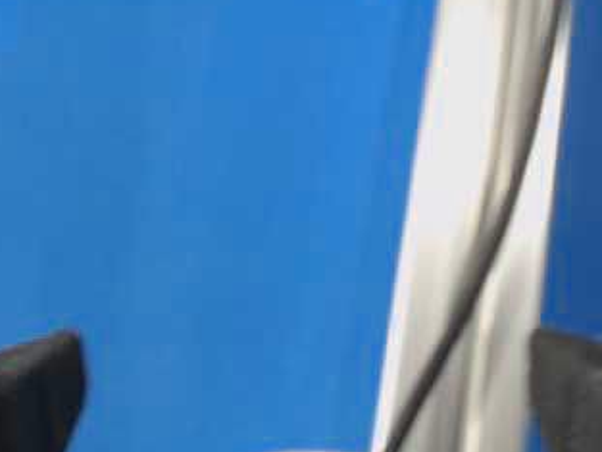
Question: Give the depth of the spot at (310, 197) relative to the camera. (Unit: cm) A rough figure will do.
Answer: About 30 centimetres.

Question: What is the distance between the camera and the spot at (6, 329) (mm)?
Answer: 286 millimetres or so.

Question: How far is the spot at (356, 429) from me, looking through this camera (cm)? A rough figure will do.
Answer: Roughly 27 centimetres.

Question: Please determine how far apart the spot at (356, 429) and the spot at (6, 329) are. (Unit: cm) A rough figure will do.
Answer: That's roughly 8 centimetres.

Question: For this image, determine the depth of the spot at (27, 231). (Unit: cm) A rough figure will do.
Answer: I'd say 30 centimetres.

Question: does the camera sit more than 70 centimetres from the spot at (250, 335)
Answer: Nope.

